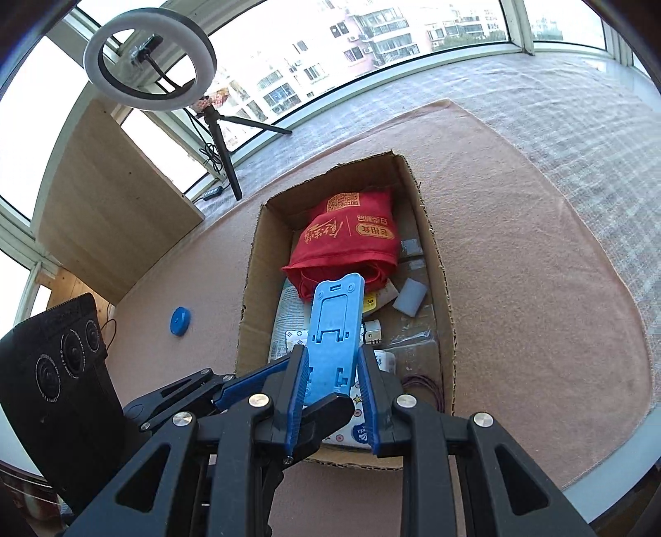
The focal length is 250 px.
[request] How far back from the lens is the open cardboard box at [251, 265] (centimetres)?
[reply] 24.9 centimetres
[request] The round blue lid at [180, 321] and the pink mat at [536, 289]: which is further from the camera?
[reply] The round blue lid
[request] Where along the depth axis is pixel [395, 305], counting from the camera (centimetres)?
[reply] 21.6 centimetres
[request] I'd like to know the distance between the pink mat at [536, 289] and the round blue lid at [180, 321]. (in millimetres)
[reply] 475 millimetres
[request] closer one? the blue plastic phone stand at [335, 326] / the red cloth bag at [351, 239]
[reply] The blue plastic phone stand
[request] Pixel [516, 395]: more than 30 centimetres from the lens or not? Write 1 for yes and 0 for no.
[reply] 0
